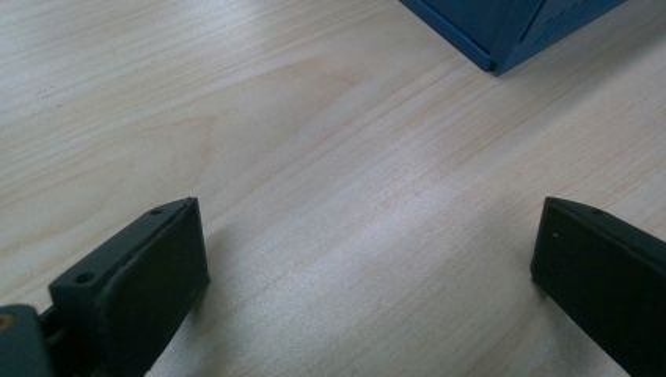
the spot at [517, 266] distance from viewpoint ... 0.096 m
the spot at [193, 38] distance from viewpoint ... 0.142 m
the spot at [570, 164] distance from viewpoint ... 0.112 m
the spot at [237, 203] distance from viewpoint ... 0.107 m
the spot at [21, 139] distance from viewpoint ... 0.118 m
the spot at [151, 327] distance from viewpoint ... 0.065 m
